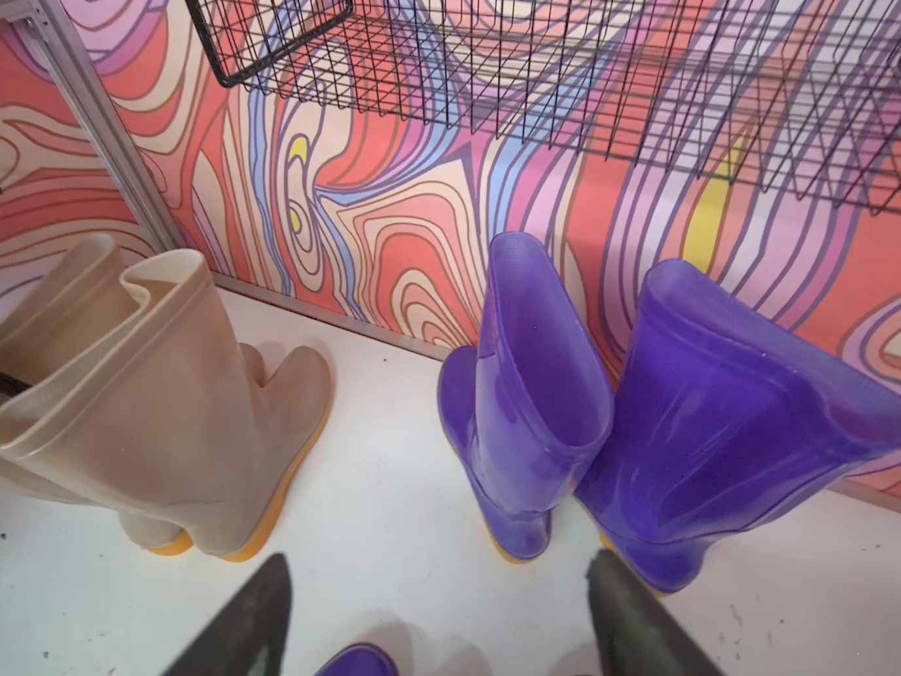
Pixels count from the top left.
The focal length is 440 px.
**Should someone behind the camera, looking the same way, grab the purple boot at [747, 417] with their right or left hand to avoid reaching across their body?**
right

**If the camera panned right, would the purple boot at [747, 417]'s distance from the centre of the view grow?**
no

